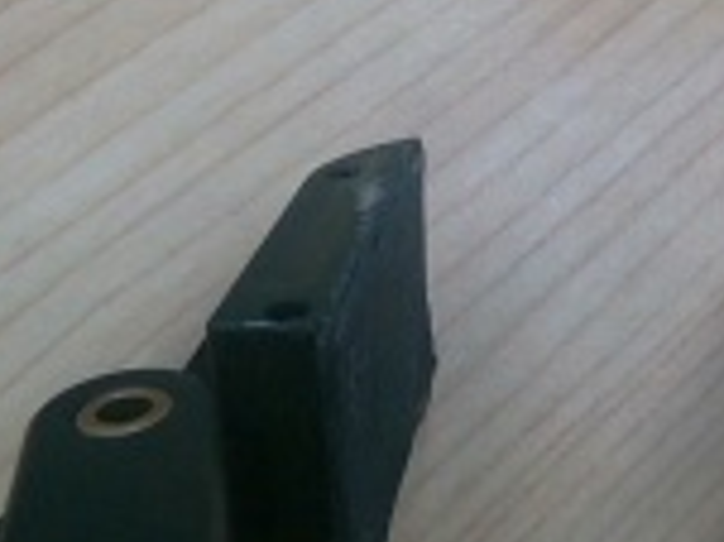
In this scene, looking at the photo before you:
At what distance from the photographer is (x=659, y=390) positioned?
10.6cm

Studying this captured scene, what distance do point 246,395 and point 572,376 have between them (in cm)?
4.6

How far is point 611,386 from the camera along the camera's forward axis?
106mm

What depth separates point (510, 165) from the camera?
4.68 inches

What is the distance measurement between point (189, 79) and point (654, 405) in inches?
2.59

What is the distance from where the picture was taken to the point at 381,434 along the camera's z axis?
82mm

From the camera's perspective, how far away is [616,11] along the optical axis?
128 millimetres

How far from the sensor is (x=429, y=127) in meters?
0.122

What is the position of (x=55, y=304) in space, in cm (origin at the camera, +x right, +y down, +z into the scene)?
(-3.1, 0.3, 11.6)

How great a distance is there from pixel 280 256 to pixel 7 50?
67 mm

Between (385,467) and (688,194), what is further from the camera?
(688,194)

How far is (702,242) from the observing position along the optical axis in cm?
11.3

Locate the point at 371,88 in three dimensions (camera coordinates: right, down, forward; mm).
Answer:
(2, -22, 125)

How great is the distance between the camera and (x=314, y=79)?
0.126m

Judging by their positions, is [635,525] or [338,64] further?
[338,64]

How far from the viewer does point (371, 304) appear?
0.080 metres

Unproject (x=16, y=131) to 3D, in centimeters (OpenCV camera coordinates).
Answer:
(-3.8, -1.6, 12.6)

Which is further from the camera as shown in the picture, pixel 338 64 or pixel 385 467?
pixel 338 64

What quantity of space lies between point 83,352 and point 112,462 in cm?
4.9

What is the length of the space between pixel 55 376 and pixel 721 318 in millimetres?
69

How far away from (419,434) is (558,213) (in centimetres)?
2.9
